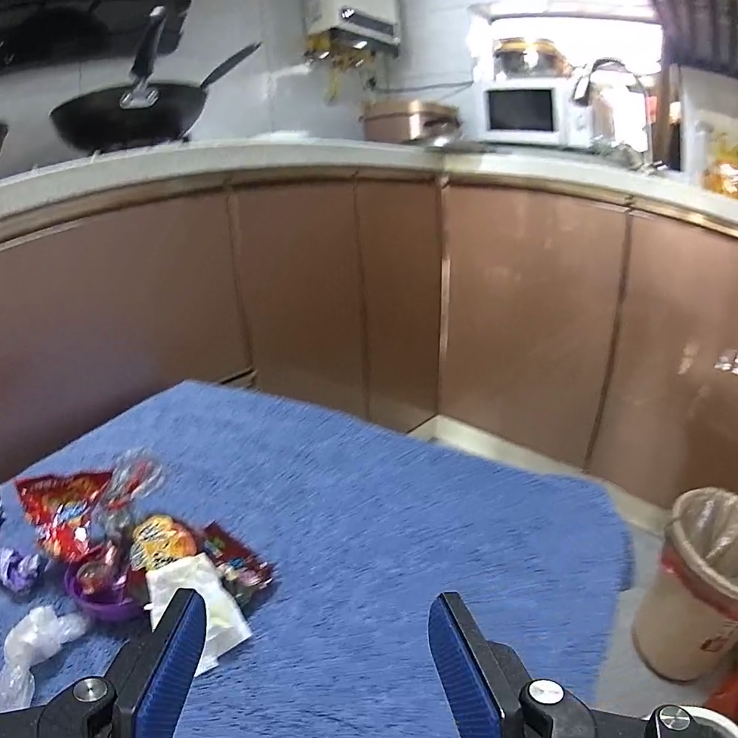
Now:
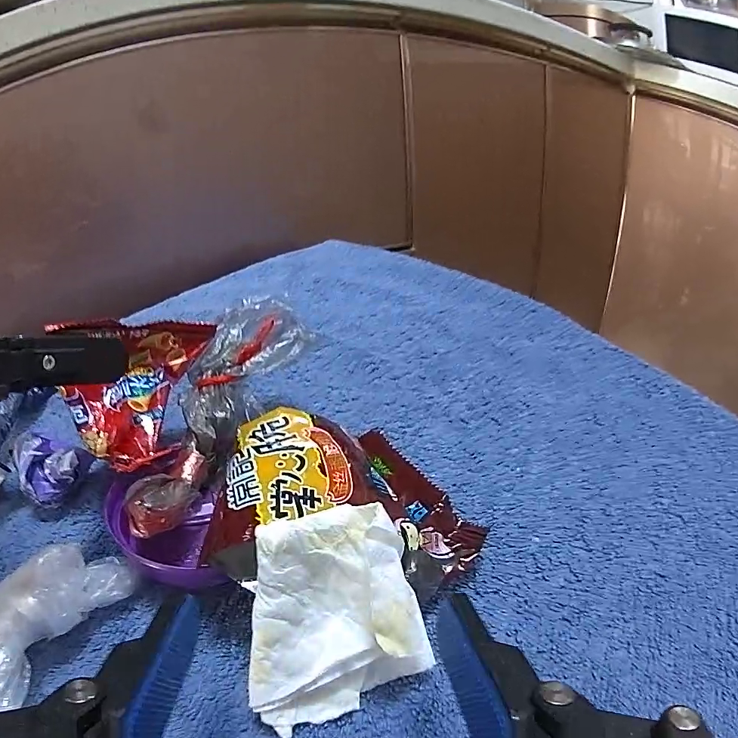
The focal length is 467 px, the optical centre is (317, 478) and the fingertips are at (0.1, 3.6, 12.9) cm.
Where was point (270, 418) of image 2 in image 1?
[149, 522]
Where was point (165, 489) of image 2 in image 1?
[99, 568]
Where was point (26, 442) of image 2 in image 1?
[2, 553]
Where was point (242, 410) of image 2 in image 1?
[134, 520]
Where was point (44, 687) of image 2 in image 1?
[45, 692]
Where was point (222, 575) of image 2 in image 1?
[136, 607]
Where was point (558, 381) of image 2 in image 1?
[339, 468]
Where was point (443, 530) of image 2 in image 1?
[254, 570]
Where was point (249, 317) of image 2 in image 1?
[131, 463]
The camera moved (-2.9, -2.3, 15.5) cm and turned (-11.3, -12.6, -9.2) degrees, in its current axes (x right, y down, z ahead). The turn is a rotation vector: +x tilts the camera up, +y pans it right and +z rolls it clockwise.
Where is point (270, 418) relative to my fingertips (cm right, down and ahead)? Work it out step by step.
In image 1: (149, 522)
Lens distortion: too large to triangulate
Estimated depth ~ 17.7 cm
Right of the camera = (x - centre x) * depth / focal length = (270 - 317) * 17.7 / 467 = -1.8 cm
Down from the camera = (y - centre y) * depth / focal length = (418 - 478) * 17.7 / 467 = -2.3 cm
Offset = (right, down, depth) - fingertips = (-1.8, -2.3, 17.7) - (0.1, 3.6, 12.9) = (-1.9, -5.9, 4.8) cm
Between the fingers? no
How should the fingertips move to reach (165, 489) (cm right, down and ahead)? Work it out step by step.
In image 1: (99, 568)
Lens distortion: too large to triangulate
Estimated depth ~ 17.6 cm
Right of the camera ~ -6.0 cm
Down from the camera ~ 0.5 cm
Offset = (right, down, depth) - fingertips = (-6.0, 0.5, 17.6) - (0.1, 3.6, 12.9) = (-6.1, -3.1, 4.7) cm
Between the fingers? no
